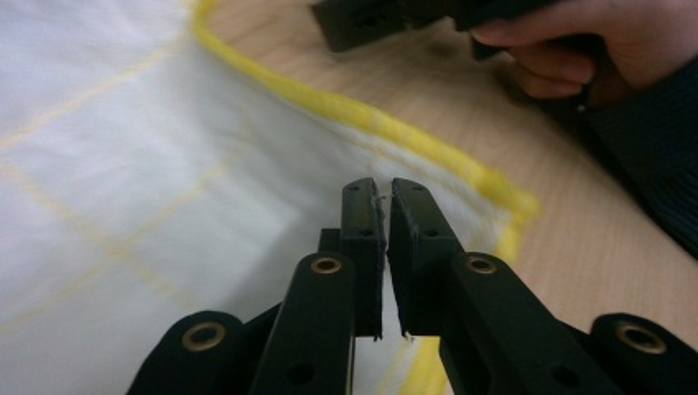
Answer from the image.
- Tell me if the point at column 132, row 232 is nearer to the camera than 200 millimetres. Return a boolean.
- true
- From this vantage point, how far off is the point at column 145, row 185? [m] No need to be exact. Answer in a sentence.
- In camera coordinates, the point at column 145, row 185 has a depth of 0.12 metres.
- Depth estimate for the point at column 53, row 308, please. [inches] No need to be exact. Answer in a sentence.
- The point at column 53, row 308 appears at a camera distance of 4 inches.
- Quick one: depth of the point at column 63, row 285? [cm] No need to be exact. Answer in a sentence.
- The point at column 63, row 285 sits 10 centimetres from the camera.
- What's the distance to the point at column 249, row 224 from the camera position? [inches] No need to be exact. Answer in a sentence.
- The z-distance from the camera to the point at column 249, row 224 is 4 inches.
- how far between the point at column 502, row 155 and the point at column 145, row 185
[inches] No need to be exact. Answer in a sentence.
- A string stretched from the point at column 502, row 155 to the point at column 145, row 185 would measure 6 inches.
